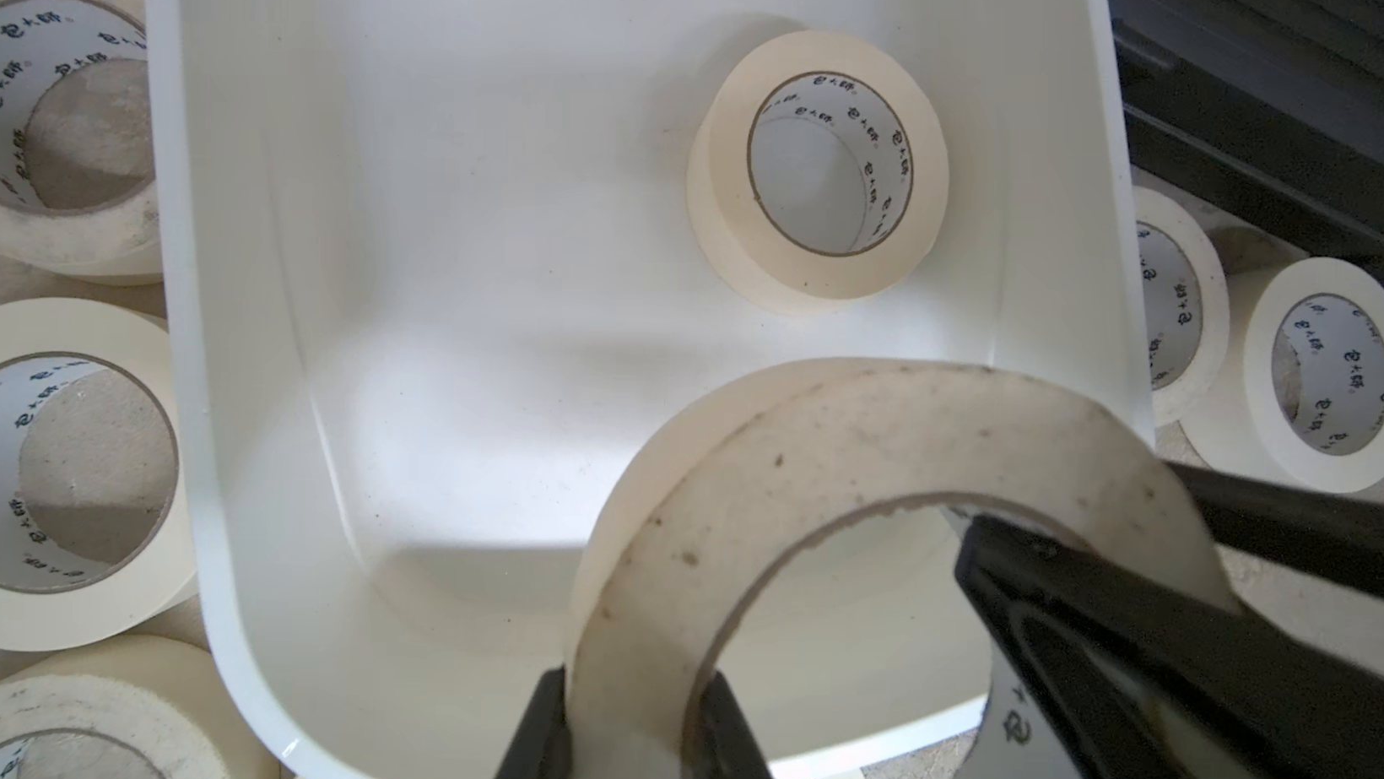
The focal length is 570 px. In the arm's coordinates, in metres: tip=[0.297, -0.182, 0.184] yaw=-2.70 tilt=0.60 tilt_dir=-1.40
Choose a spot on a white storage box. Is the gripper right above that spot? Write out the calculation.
White storage box: pixel (489, 235)
Spot straight below the gripper: (637, 704)
Error right in the image ≈ -0.038 m
Error up in the image ≈ 0.132 m
Image right, in the arm's axes = (cos(yaw), sin(yaw)) = (cos(-2.70), sin(-2.70)) = (-0.904, -0.427)
Image up, in the arm's axes = (-sin(yaw), cos(yaw)) = (0.427, -0.904)
Move = error right · image right + error up · image up = -0.038 · (-0.904, -0.427) + 0.132 · (0.427, -0.904) = (0.091, -0.103) m
New position = tip + move = (0.297, -0.182) + (0.091, -0.103) = (0.388, -0.285) m
Length of the move = √(0.091² + (-0.103)²) = 0.137 m
Lined up (within 0.02 m)? 0.137 ≥ 0.02, so no
